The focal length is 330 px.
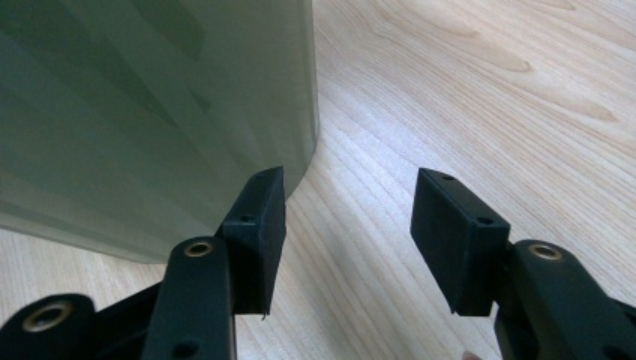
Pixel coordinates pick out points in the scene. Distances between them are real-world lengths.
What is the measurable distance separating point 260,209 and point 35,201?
7.2 centimetres

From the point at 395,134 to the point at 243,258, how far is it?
13.5cm

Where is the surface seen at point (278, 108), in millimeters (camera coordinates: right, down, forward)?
(-14, -26, 119)

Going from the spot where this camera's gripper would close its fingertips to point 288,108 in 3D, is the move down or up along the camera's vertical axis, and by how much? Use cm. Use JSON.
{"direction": "up", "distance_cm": 3.4}

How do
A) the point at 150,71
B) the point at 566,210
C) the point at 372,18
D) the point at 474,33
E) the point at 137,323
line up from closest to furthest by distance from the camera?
1. the point at 137,323
2. the point at 150,71
3. the point at 566,210
4. the point at 474,33
5. the point at 372,18

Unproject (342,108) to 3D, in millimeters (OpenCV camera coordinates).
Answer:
(15, -43, 199)

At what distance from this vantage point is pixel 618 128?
0.168 meters

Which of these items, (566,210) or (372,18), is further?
(372,18)

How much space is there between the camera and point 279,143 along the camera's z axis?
5.53 inches

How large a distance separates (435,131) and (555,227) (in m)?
0.074

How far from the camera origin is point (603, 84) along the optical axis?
0.182 m

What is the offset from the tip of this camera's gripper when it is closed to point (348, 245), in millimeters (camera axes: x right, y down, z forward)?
(6, 25, 46)

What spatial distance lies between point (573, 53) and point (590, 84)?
0.026 meters

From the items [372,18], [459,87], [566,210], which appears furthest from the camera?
[372,18]

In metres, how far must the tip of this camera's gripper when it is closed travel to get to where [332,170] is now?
0.068

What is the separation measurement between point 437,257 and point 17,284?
0.212 m

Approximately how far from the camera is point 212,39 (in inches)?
3.66

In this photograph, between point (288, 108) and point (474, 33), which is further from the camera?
point (474, 33)

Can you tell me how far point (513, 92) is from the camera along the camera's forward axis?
0.188 metres

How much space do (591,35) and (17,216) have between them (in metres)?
0.298

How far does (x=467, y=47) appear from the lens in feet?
0.688

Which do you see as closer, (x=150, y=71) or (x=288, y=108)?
(x=150, y=71)

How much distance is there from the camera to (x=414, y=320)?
138 millimetres

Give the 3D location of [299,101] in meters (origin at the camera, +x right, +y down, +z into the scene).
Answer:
(-0.008, -0.033, 0.138)

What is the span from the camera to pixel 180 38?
0.086 m

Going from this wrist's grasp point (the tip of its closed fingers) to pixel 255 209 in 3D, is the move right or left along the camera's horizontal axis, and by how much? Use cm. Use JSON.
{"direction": "left", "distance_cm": 2.3}

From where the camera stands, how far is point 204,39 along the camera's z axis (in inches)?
3.59
